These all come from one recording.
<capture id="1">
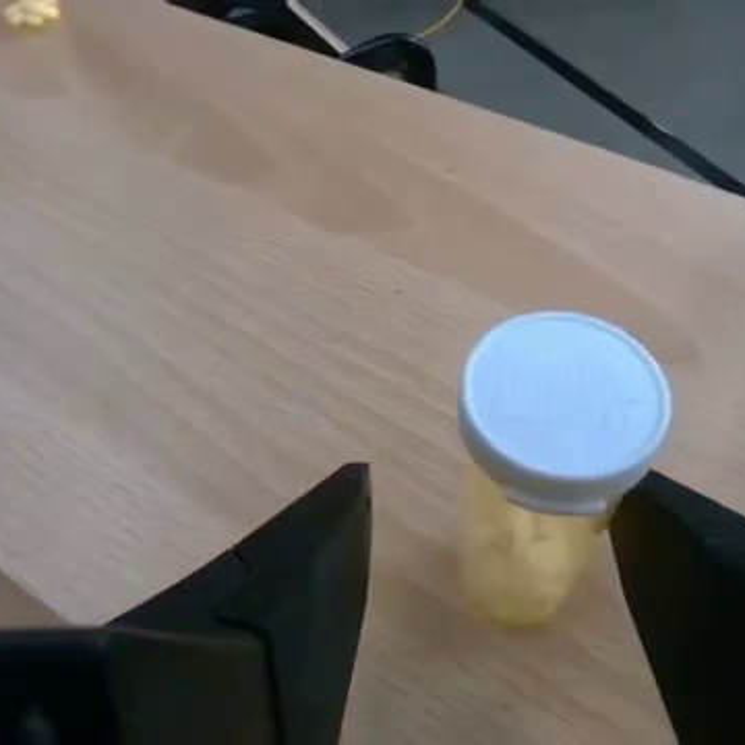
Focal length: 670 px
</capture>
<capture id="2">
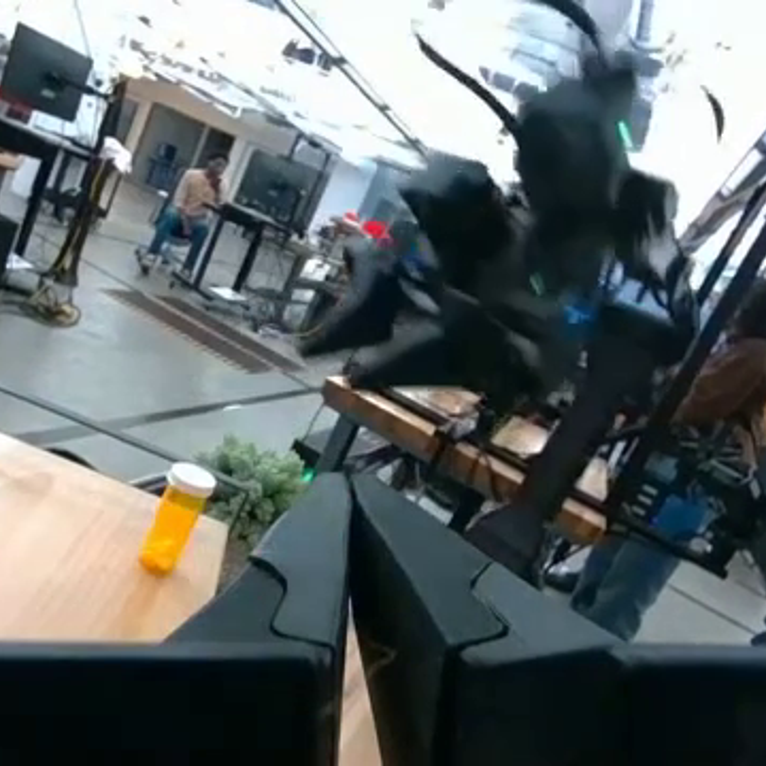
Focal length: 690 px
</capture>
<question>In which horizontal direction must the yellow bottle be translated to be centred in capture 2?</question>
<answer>Right</answer>
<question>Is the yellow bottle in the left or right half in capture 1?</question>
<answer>Right</answer>
